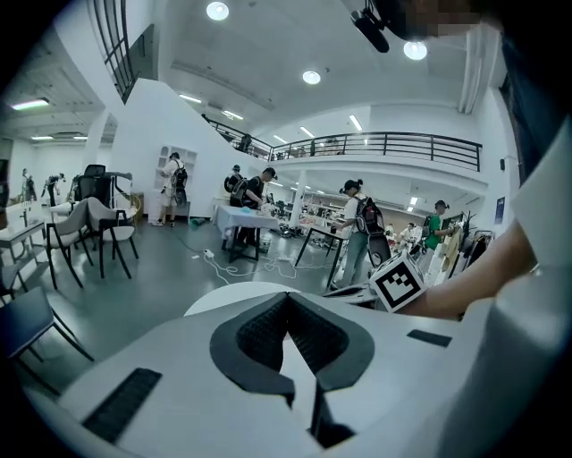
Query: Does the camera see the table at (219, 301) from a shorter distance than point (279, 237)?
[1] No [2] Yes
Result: 2
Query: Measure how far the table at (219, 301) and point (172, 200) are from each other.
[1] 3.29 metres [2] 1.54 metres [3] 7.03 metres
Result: 1
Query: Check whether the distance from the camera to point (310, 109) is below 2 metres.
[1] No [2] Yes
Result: 1
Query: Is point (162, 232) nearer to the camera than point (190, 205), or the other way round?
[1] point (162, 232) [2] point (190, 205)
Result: 1
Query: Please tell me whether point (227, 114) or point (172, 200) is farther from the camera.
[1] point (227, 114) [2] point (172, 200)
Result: 1
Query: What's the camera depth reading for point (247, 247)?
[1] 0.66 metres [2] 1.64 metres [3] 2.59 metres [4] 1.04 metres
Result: 3
